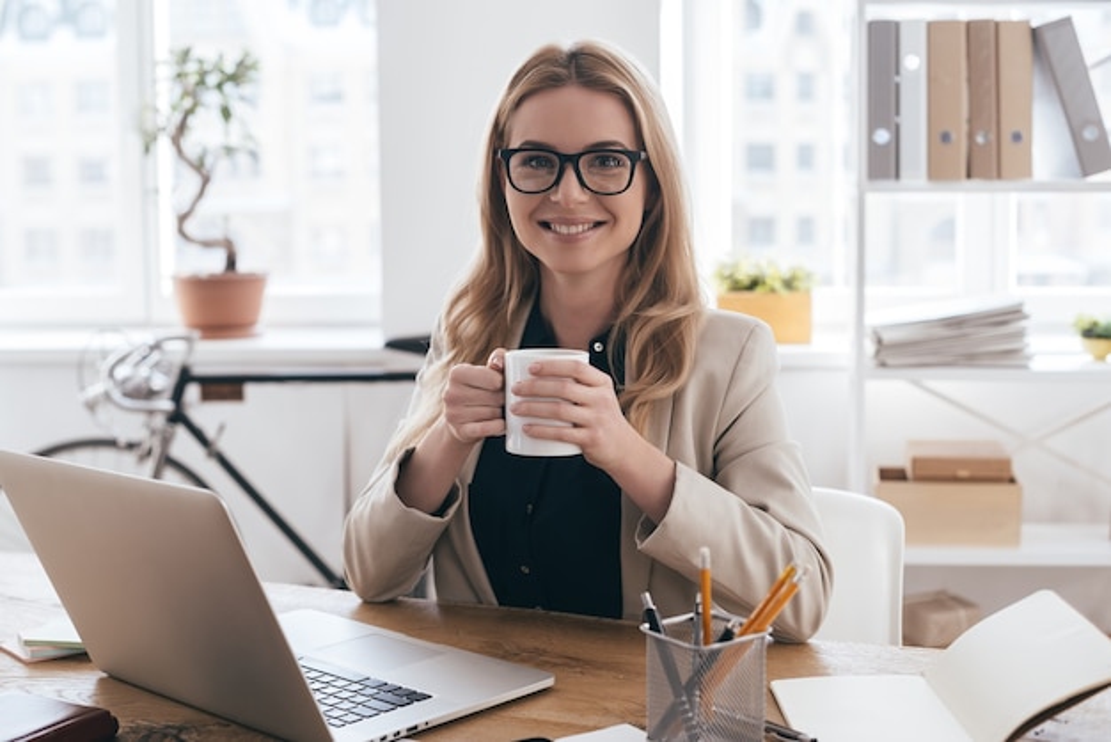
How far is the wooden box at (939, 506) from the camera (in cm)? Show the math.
Endpoints: (874, 493), (1022, 509)
Real size: about 30.5 cm
Apparent size = sqrt((1022 - 874)^2 + (509 - 493)^2) = 149 px
Focal length: about 1420 px
Distance = focal length * real size / apparent size = 1420 * 30.5 / 149 = 290.7 cm
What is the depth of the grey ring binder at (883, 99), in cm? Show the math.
Endpoints: (883, 20), (883, 179)
Real size: about 31.5 cm
Apparent size = 179 - 20 = 159 px
Distance = focal length * real size / apparent size = 1420 * 31.5 / 159 = 281.3 cm
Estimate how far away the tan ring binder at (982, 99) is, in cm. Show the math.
Endpoints: (982, 20), (983, 179)
Real size: about 31.5 cm
Apparent size = sqrt((983 - 982)^2 + (179 - 20)^2) = 159 px
Distance = focal length * real size / apparent size = 1420 * 31.5 / 159 = 281.3 cm
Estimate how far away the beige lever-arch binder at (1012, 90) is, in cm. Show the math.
Endpoints: (1014, 21), (1016, 179)
Real size: about 31.3 cm
Apparent size = sqrt((1016 - 1014)^2 + (179 - 21)^2) = 158 px
Distance = focal length * real size / apparent size = 1420 * 31.3 / 158 = 281.3 cm
